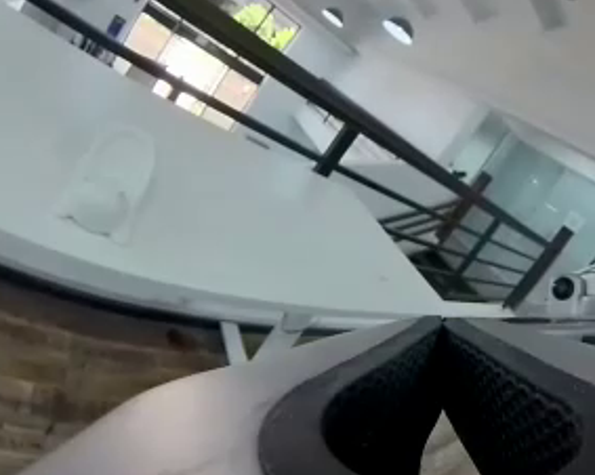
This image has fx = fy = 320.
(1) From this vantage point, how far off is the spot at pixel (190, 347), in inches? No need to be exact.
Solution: ~56 in
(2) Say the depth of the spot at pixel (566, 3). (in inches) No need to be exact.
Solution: ~102 in
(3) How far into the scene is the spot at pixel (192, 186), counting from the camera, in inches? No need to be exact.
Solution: ~27 in
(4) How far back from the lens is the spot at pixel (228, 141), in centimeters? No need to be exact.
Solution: ~98 cm
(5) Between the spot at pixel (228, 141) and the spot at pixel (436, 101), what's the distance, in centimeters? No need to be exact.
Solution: ~593 cm
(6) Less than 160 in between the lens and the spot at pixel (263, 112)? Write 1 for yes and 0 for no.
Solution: 0
